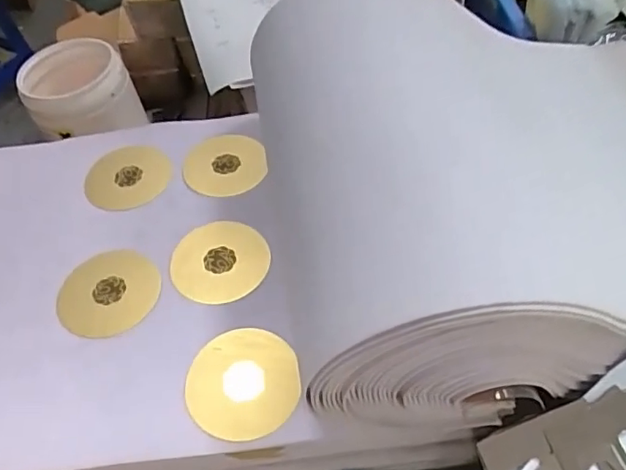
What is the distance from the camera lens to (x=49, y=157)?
411 millimetres

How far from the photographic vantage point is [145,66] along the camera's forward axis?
59.8 centimetres

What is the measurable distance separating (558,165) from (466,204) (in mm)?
79

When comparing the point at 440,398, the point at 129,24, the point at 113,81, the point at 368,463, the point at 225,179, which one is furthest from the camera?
the point at 129,24

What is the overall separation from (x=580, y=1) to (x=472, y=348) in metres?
0.383

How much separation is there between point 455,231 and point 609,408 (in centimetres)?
23.6

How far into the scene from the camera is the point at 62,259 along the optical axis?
1.134ft

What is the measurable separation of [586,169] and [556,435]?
25.5cm

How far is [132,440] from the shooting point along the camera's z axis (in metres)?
0.277

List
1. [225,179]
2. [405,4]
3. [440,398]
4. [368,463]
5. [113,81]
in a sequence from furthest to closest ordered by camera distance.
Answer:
1. [113,81]
2. [225,179]
3. [405,4]
4. [368,463]
5. [440,398]

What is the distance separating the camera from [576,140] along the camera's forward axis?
44.2cm

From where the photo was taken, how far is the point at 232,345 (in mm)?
306

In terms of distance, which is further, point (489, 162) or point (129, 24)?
point (129, 24)

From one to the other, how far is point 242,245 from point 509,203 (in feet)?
0.832

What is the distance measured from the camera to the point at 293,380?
290 millimetres

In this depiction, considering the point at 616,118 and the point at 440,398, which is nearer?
the point at 440,398

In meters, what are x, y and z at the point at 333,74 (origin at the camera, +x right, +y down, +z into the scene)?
(0.015, -0.116, 0.402)

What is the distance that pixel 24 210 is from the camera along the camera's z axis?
380 millimetres

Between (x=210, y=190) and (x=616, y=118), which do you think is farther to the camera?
(x=616, y=118)

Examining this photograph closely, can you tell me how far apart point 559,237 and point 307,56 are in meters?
0.268

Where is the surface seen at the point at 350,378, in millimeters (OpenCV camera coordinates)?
(15, 58, 225)

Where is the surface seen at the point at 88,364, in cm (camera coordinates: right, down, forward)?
(-12.5, 7.2, 31.0)

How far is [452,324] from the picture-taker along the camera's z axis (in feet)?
0.680
